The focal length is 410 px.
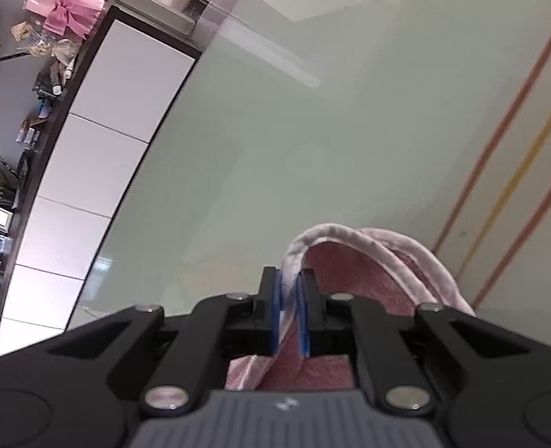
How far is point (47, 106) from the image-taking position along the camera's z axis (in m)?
1.457

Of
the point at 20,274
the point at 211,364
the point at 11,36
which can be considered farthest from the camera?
the point at 20,274

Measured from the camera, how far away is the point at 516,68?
0.146m

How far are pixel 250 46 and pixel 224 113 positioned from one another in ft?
0.195

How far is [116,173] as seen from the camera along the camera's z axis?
1.536m

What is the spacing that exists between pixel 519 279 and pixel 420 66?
0.374 ft

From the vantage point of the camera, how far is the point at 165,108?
146.7 cm

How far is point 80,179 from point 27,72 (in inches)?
20.60

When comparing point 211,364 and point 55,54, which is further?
point 55,54

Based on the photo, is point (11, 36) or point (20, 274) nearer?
point (11, 36)

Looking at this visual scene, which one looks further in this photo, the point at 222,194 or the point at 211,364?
the point at 222,194

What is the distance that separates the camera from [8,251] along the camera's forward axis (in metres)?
1.611

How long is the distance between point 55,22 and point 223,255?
1457mm

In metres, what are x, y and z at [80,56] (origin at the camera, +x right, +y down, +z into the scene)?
(-0.710, -0.586, 1.274)

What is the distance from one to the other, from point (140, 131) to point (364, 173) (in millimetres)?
1431

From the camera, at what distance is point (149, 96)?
141.1 centimetres

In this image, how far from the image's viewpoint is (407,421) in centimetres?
5.2

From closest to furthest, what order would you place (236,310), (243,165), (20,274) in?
1. (236,310)
2. (243,165)
3. (20,274)

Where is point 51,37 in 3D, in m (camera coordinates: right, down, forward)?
(-0.866, -0.687, 1.287)

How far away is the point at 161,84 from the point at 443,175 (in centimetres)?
141.6

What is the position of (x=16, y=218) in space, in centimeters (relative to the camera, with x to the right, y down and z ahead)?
(-115.6, 0.1, 157.7)

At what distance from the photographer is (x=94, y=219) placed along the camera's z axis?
1607 mm

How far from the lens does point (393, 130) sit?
0.191 metres
